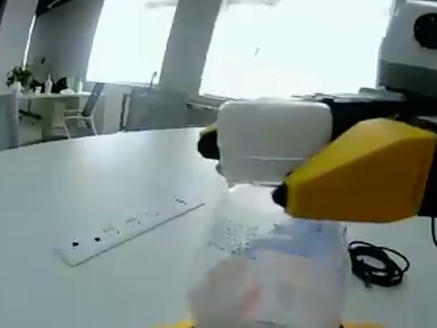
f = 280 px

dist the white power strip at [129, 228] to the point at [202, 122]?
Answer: I get 2.15 meters.
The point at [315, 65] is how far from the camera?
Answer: The depth is 2.34 meters.
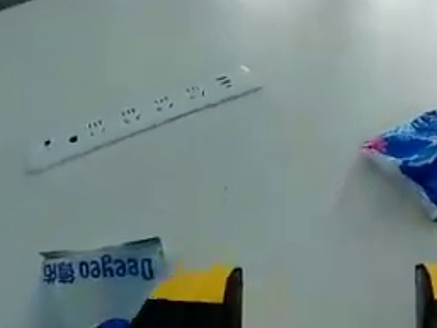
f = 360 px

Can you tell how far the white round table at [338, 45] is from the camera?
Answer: The camera is 0.50 meters from the white round table at [338, 45].
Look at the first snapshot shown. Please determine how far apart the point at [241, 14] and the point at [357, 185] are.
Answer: Somewhere around 3.05 meters.
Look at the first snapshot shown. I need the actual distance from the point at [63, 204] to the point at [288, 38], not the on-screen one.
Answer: The distance is about 2.56 meters.
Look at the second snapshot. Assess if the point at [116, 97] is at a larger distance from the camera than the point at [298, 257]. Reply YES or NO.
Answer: YES.
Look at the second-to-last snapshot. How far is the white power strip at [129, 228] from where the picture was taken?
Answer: The camera is 0.39 meters from the white power strip at [129, 228].
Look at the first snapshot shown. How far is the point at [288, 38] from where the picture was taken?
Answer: Roughly 2.44 meters from the viewpoint.
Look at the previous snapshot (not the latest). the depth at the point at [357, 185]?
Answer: Looks like 0.06 meters.
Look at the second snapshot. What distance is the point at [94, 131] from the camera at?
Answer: I'd estimate 0.38 meters.
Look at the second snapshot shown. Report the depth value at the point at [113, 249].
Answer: Around 0.25 meters.
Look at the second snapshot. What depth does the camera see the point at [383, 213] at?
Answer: 0.28 meters from the camera.
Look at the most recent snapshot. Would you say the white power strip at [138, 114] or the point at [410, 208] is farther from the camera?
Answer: The white power strip at [138, 114] is more distant.
